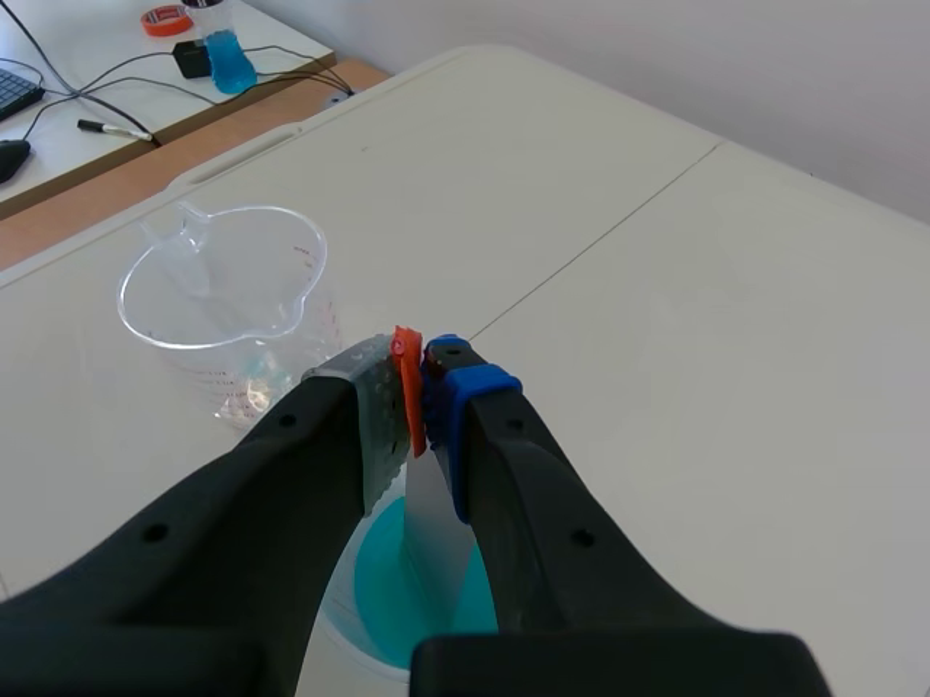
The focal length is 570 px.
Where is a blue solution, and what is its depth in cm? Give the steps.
Pixel: (230, 68)
Edge pixels: (211, 71), (243, 54)
Apparent span = sqrt((243 - 211)**2 + (71 - 54)**2) = 36 px
Actual span ~ 6.0 cm
Depth = focal length * actual span / apparent span = 570 * 6.0 / 36 = 95.0 cm
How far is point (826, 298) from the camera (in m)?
0.341
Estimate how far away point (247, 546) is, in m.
0.072
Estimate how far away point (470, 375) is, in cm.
10.4
